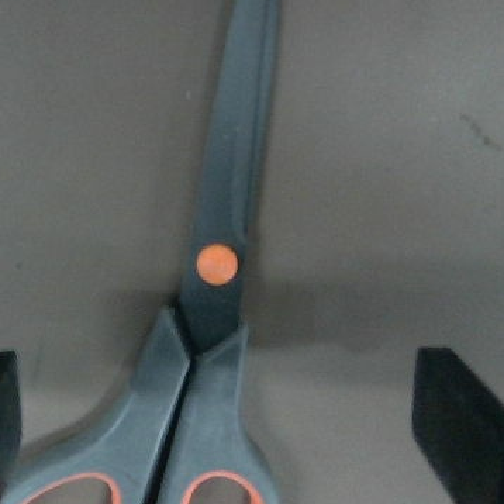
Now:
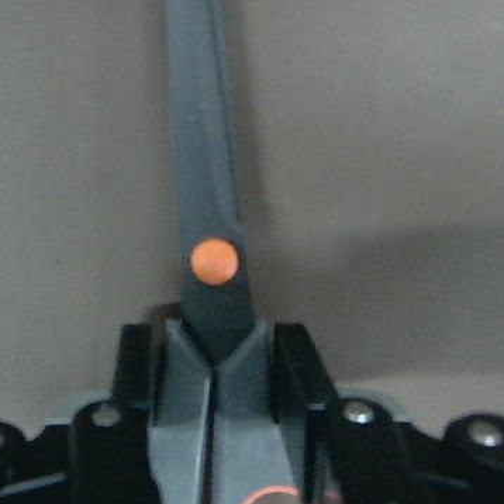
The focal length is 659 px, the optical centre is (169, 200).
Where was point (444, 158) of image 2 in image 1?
[373, 225]
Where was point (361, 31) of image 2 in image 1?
[316, 105]
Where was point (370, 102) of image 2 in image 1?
[317, 167]
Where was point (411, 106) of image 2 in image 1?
[351, 176]
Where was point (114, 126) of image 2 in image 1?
[89, 153]
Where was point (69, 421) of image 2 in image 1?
on the gripper
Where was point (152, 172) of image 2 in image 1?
[116, 199]
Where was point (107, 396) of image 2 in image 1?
on the gripper
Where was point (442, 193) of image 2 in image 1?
[368, 256]
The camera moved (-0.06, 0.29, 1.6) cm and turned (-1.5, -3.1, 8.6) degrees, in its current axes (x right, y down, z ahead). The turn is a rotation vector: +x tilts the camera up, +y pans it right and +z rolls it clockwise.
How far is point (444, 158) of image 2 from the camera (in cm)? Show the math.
Same point in image 1: (373, 225)
Lens distortion: small
With the camera's turn undone = (373, 225) rotated by (1.5, 3.1, -8.6) degrees = (413, 174)
Shift in x = 413 - 444 = -31 px
Pixels from centre = 413 - 169 = 244 px
Depth = (focal length * move right - pixels from centre * move ahead) / shift = (659 * (-0.06) - 244 * 1.6) / (-31) = (-39.54 - 390.4) / (-31) = -429.94 / (-31) = 13.9 cm
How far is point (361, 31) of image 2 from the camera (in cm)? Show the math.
Same point in image 1: (316, 105)
Lens distortion: small
With the camera's turn undone = (316, 105) rotated by (1.5, 3.1, -8.6) degrees = (337, 62)
Shift in y = 62 - 31 = 31 px
Pixels from centre = 62 - 200 = -138 px
Depth = (focal length * move down - pixels from centre * move ahead) / shift = (659 * 0.29 - (-138) * 1.6) / 31 = (191.11 - (-220.8)) / 31 = 411.91 / 31 = 13.3 cm
